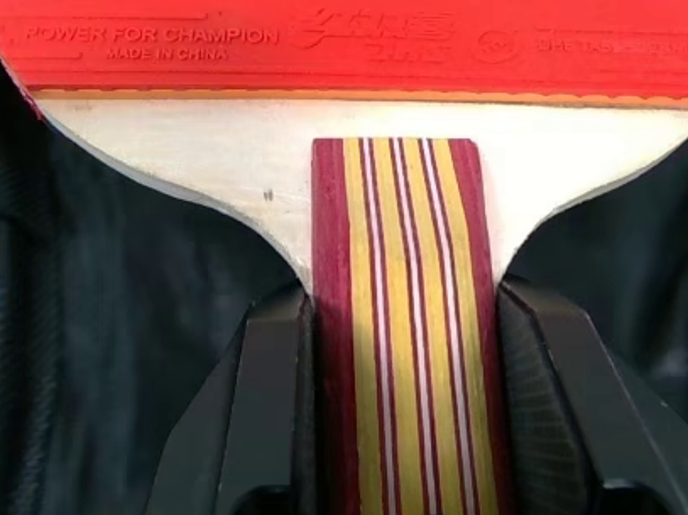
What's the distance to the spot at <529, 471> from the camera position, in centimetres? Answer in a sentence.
Looking through the camera, the spot at <529, 471> is about 7.3 centimetres away.
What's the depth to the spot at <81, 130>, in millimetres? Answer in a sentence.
The camera sees the spot at <81, 130> at a depth of 100 millimetres.
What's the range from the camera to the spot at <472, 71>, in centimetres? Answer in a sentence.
In this image, the depth of the spot at <472, 71> is roughly 10.9 centimetres.
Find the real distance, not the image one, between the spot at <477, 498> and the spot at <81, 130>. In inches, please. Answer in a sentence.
The real-world distance between the spot at <477, 498> and the spot at <81, 130> is approximately 3.0 inches.
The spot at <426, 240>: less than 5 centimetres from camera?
nope
